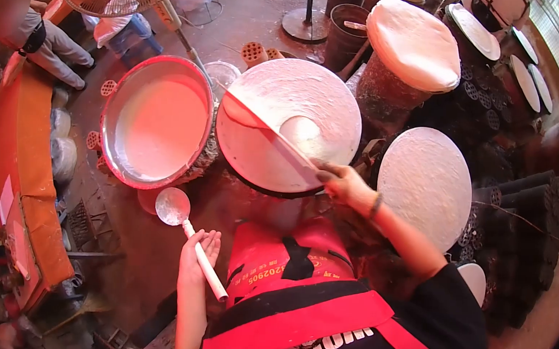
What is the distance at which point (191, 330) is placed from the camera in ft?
1.030

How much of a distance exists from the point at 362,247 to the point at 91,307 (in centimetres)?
216.2

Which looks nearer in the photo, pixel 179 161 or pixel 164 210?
pixel 164 210

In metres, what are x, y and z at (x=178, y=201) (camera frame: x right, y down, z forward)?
(-0.260, 0.071, 0.529)

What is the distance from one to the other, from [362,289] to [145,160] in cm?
86.8

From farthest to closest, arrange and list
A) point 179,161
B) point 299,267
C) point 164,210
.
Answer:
point 179,161, point 164,210, point 299,267

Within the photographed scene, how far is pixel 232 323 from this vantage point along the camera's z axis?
8.88 inches

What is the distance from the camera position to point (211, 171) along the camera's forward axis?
1262 mm

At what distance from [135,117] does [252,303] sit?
899mm

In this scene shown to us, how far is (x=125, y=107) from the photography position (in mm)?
780

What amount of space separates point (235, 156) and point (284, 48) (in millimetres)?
1324

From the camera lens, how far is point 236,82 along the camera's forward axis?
572 mm

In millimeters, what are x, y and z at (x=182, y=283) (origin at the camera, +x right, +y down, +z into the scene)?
(-185, 214, 365)

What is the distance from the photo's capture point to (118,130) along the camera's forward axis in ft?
2.534

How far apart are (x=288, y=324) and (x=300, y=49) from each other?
1.720 metres

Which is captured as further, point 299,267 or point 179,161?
point 179,161

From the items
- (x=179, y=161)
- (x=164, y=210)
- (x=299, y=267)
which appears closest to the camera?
(x=299, y=267)

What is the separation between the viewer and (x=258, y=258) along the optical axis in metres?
0.482

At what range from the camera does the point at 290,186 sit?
0.532 m

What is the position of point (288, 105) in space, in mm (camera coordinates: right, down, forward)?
(24, -176, 552)

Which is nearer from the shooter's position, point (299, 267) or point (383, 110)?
point (299, 267)

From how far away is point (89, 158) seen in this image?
1.324 metres

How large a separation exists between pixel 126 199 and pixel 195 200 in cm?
64.7
